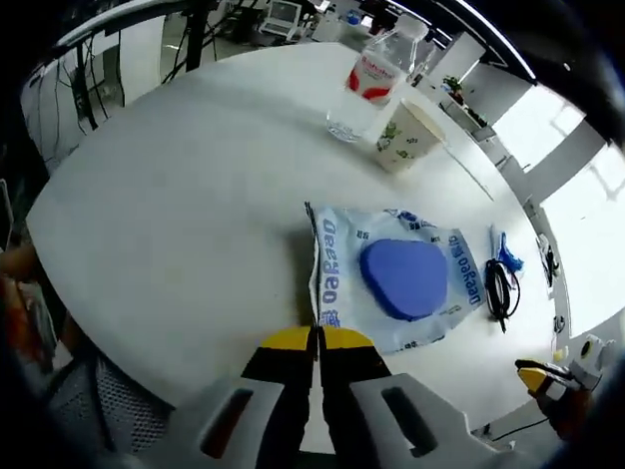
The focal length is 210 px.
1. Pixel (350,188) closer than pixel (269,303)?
no
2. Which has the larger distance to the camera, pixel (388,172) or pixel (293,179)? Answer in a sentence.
Pixel (388,172) is the more distant one.
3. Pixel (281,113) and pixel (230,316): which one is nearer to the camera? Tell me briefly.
Going with pixel (230,316).
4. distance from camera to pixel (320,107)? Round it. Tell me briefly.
26 centimetres or so.
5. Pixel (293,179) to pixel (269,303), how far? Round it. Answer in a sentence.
They're about 11 centimetres apart.
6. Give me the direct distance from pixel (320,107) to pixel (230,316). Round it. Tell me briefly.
Around 28 centimetres.
